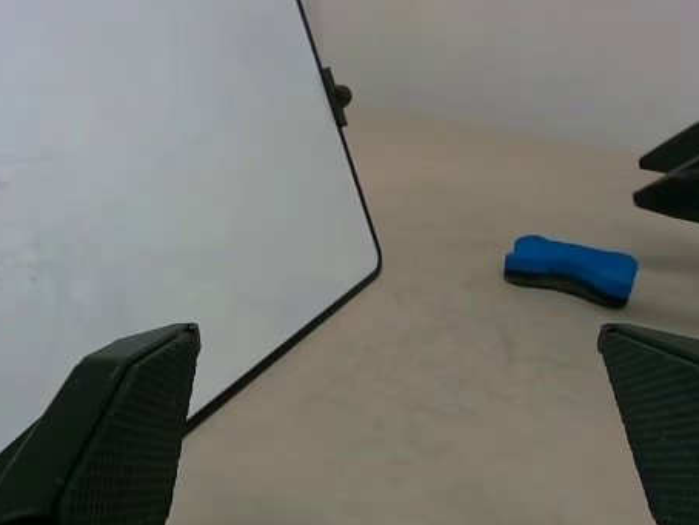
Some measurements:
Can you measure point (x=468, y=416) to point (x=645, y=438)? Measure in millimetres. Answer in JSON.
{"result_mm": 151}
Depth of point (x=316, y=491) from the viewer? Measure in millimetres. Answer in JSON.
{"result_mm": 200}
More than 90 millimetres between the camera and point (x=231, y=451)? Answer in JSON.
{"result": true}
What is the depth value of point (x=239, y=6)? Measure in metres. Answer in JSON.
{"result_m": 0.28}
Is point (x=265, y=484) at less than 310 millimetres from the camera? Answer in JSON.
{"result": true}
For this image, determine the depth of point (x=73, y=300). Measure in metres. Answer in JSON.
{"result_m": 0.19}
